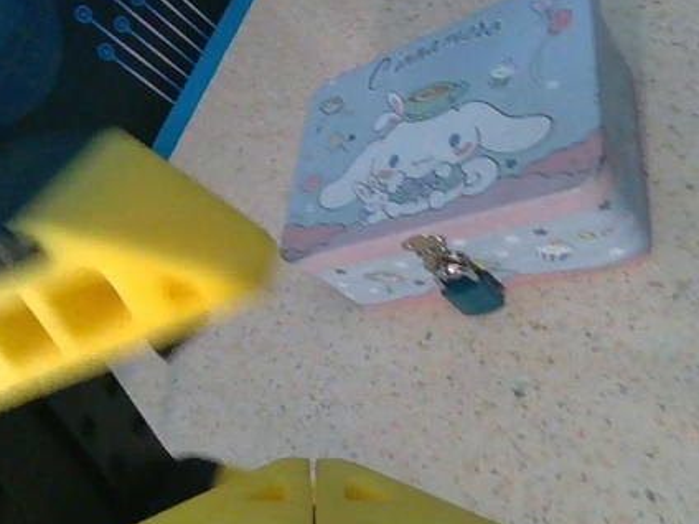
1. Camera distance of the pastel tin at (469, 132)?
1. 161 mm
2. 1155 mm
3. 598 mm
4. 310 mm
4
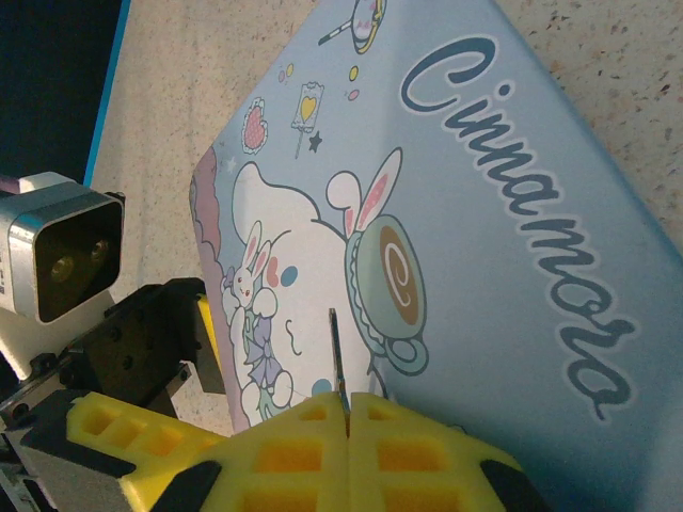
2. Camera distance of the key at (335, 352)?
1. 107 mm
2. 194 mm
1
